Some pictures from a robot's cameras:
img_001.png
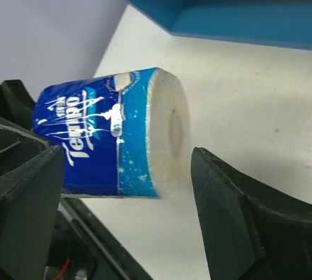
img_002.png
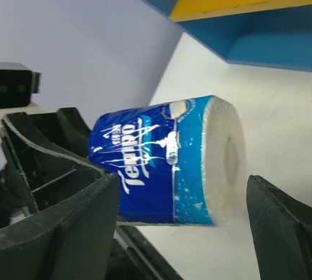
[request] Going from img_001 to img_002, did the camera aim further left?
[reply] yes
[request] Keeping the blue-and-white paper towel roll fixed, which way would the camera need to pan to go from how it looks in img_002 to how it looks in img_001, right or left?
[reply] right
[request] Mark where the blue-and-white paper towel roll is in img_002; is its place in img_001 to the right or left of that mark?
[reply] left
